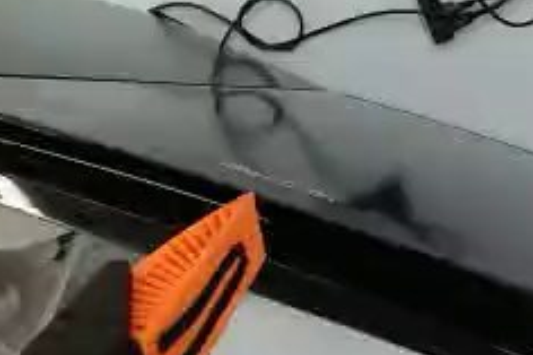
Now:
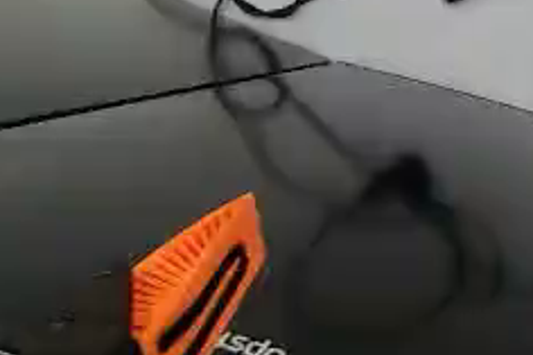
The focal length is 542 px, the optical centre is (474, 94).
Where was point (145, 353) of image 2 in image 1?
on the gripper
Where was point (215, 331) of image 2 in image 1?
on the gripper
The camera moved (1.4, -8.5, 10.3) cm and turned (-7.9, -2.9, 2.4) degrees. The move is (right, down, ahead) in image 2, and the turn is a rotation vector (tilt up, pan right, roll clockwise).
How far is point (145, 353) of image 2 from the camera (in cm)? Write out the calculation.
Match in image 1: it moves with the camera, so can't triangulate
Estimated depth ≈ 11.8 cm
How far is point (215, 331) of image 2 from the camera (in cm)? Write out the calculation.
Match in image 1: it moves with the camera, so can't triangulate
Estimated depth ≈ 15.0 cm
